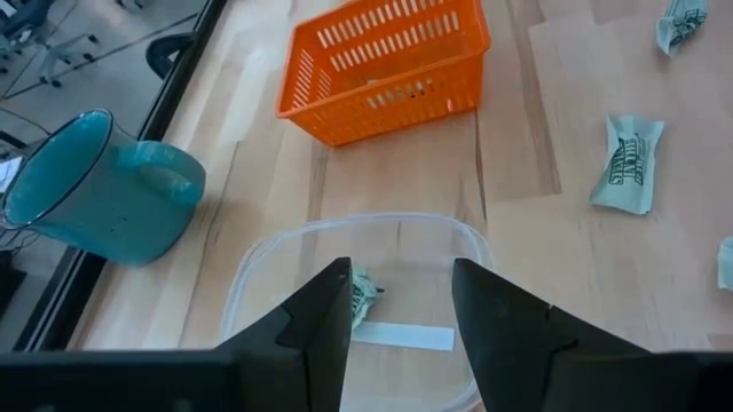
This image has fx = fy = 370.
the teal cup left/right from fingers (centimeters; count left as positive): +21
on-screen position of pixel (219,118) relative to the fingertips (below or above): above
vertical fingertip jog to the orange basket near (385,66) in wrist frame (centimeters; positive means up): +6
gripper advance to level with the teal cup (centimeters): 16
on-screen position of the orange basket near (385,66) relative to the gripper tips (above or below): above
